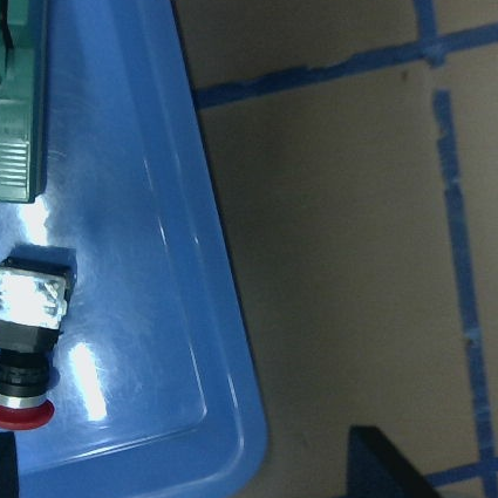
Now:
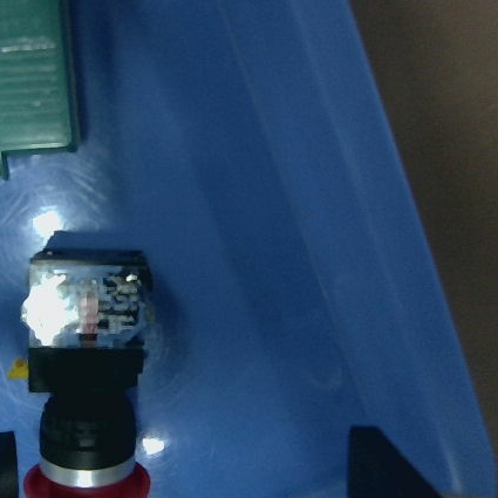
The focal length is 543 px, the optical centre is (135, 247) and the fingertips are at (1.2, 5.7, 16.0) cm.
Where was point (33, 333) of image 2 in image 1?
out of view
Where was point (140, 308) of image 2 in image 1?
[59, 305]
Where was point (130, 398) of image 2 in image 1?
[47, 357]
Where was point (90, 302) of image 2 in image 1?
[31, 298]
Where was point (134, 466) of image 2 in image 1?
[45, 400]
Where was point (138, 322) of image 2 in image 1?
[57, 313]
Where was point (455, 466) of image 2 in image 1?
[242, 430]
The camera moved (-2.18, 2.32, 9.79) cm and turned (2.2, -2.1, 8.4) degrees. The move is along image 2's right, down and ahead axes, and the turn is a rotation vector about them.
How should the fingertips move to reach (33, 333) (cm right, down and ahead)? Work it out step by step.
Match in image 1: out of view, so can't triangulate
Depth ≈ 15.3 cm
Right of the camera = (x - centre x) × depth / focal length = (33 - 135) × 15.3 / 543 = -2.9 cm
Down from the camera = (y - centre y) × depth / focal length = (333 - 247) × 15.3 / 543 = 2.4 cm
From the fingertips = (right, down, depth) - fingertips = (-2.9, 2.4, 15.3) - (1.2, 5.7, 16.0) = (-4.1, -3.3, -0.7) cm
Is that point where the fingertips would close? no
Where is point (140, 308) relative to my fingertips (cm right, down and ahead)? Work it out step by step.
Match in image 1: (59, 305)
Lens distortion: small
With the camera's turn undone = (59, 305) rotated by (-2.2, 2.1, -8.4) degrees = (90, 335)
Disparity in x = 90 - 140 = -50 px
Pixels from centre = 90 - 135 = -45 px
Depth = (focal length × move right - pixels from centre × move ahead) / disparity = (543 × (-2.18) - (-45) × 9.79) / (-50) = (-1183.74 - (-440.55)) / (-50) = -743.19 / (-50) = 14.9 cm
Right of the camera = (x - centre x) × depth / focal length = (140 - 135) × 14.9 / 543 = 0.1 cm
Down from the camera = (y - centre y) × depth / focal length = (308 - 247) × 14.9 / 543 = 1.7 cm
From the fingertips = (right, down, depth) - fingertips = (0.1, 1.7, 14.9) - (1.2, 5.7, 16.0) = (-1.1, -4.0, -1.1) cm
Is that point where the fingertips would close? no
